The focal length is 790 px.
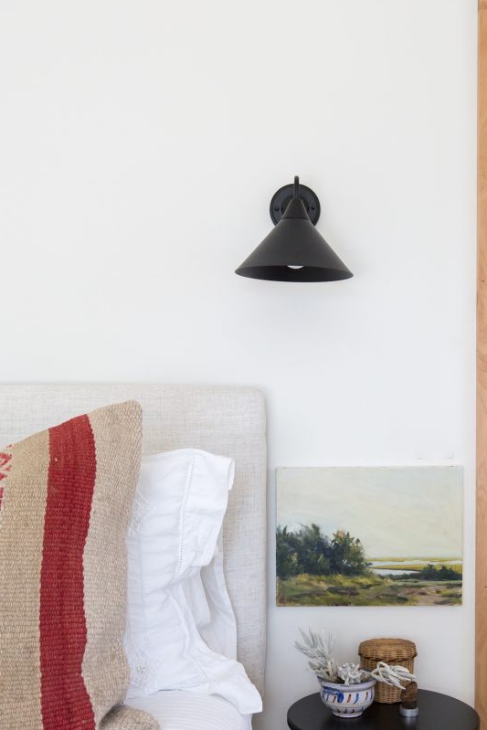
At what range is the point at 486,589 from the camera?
1.69 metres

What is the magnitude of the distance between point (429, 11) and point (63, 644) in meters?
1.48

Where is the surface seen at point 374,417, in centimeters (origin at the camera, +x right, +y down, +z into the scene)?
(28, 11, 172)

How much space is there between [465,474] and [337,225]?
2.00ft

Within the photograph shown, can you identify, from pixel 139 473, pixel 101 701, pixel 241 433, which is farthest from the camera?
pixel 241 433

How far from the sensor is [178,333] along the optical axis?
5.71ft

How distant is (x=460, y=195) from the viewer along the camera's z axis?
174cm

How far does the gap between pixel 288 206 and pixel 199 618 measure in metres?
0.84

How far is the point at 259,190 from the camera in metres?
1.75

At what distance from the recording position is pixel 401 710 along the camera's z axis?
1.48 metres

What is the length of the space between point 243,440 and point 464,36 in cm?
98

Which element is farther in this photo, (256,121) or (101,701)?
(256,121)

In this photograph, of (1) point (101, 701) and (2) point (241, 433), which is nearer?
(1) point (101, 701)

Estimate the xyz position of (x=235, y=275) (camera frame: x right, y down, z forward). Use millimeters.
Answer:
(-18, -193, 1744)

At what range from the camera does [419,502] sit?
1698mm

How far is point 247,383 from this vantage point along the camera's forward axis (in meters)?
1.73

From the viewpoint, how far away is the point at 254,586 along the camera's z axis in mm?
1632

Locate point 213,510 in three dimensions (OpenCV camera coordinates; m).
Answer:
(-0.05, 0.25, 1.37)

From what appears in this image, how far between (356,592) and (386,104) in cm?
105

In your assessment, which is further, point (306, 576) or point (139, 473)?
point (306, 576)

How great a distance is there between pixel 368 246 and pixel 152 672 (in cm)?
99

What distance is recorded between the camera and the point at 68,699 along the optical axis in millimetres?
1054

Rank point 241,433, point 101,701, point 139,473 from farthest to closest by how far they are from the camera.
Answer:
point 241,433 > point 139,473 > point 101,701
